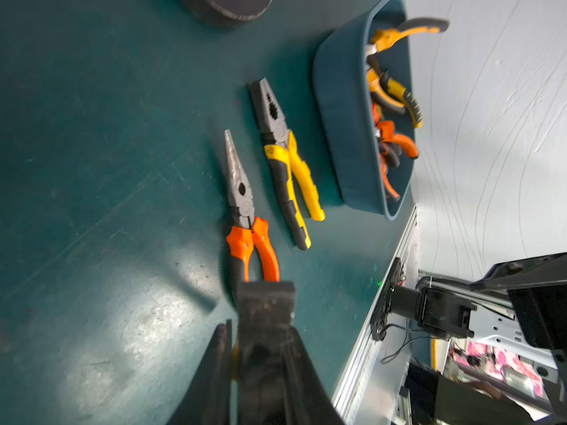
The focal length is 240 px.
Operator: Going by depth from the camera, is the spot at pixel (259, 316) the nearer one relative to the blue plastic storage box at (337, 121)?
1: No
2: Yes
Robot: 2
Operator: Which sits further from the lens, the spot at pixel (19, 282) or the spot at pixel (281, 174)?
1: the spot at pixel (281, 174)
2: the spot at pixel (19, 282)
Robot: 1
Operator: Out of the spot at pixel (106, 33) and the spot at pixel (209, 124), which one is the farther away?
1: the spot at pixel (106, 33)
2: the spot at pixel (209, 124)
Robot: 2
